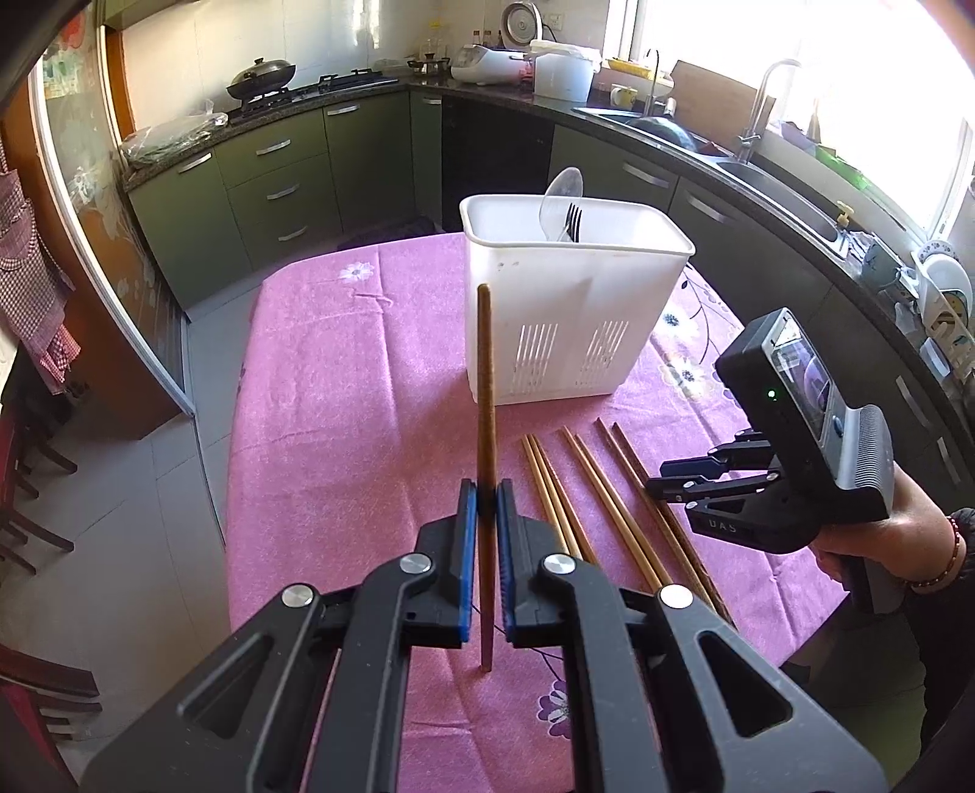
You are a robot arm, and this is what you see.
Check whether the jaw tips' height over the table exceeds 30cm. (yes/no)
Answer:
no
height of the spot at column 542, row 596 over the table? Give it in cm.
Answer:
17.5cm
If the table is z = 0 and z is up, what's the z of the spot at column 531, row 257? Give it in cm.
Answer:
14.9cm
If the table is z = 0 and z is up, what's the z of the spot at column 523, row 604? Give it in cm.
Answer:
17.7cm
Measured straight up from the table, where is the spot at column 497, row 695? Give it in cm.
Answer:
0.0cm
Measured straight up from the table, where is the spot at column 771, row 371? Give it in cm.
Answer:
16.5cm
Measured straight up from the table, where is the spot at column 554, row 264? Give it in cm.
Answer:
14.4cm
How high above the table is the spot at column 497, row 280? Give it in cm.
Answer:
13.4cm
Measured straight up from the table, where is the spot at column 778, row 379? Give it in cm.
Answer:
16.5cm
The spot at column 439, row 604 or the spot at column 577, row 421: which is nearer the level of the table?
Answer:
the spot at column 577, row 421
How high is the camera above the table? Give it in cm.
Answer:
25.7cm
